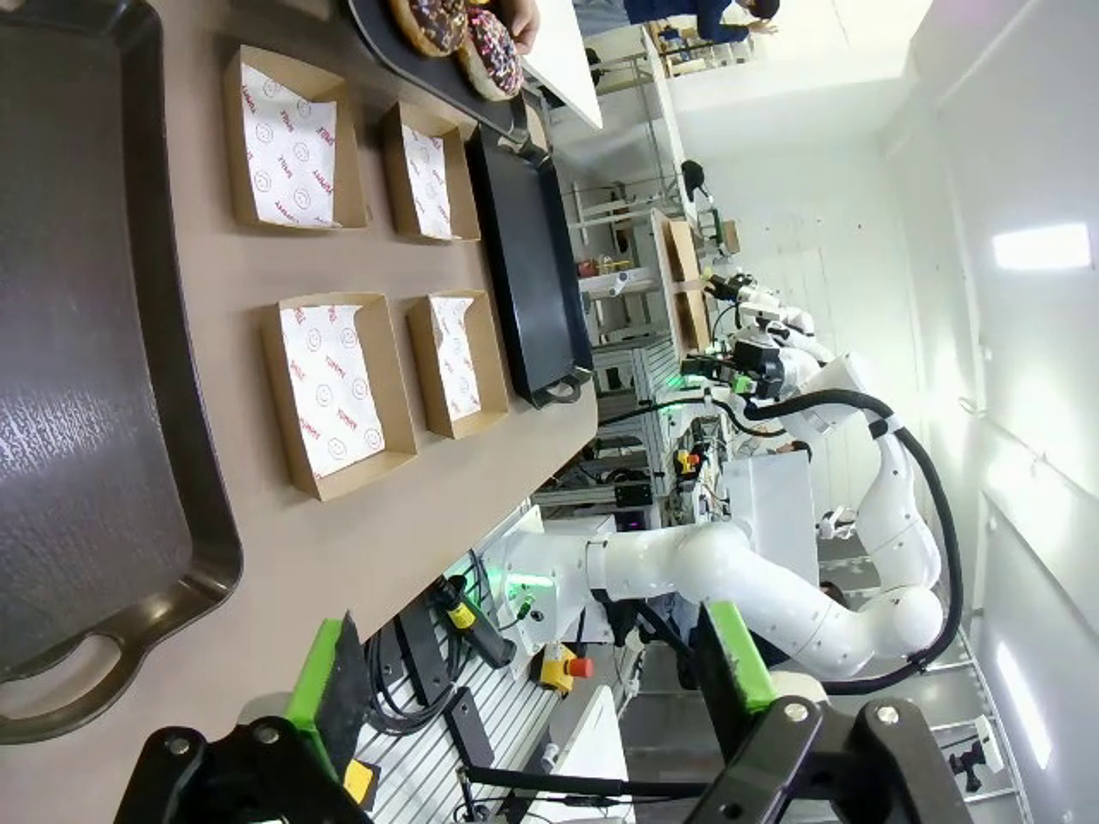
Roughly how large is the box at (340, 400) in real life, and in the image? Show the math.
Actual span ≈ 15.5 cm
Edges: (319, 294), (358, 486)
Span in the image = √((358 - 319)² + (486 - 294)²) = 196 px
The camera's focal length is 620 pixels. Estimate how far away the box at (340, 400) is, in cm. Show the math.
Depth = focal length · actual span / span in the image = 620 · 15.5 / 196 = 49.0 cm
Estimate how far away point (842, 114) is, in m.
3.671
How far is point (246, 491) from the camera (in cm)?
38.1
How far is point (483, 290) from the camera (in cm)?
71.6
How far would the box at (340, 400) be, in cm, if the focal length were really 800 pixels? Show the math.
Depth = focal length · actual span / span in the image = 800 · 15.5 / 196 = 63.3 cm
